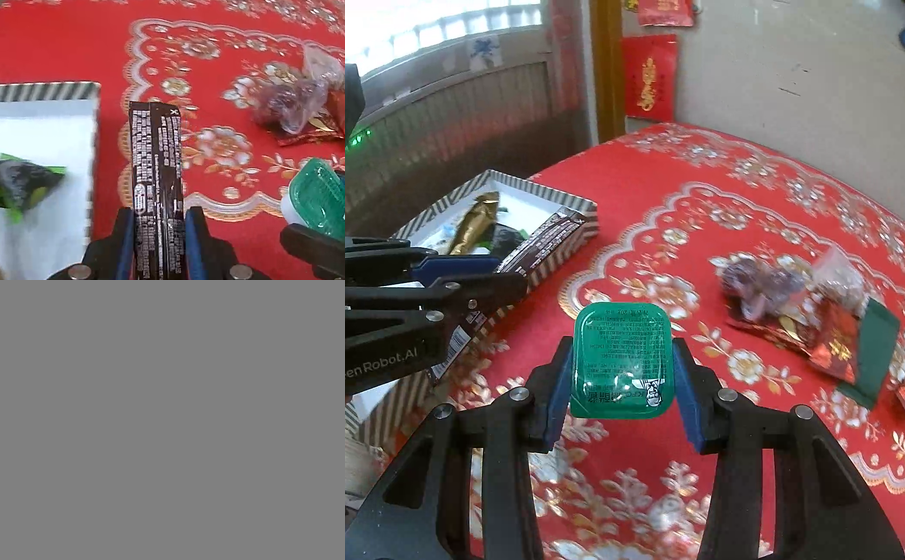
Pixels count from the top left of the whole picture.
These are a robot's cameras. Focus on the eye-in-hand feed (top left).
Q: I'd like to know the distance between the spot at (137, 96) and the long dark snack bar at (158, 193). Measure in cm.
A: Close to 16.3 cm.
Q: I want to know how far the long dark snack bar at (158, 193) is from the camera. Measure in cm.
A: The depth is 12.5 cm.
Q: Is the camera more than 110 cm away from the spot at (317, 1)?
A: No
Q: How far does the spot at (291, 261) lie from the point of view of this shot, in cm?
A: 19.0 cm from the camera.
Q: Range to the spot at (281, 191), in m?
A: Depth: 0.228 m.
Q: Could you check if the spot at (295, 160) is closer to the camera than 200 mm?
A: No
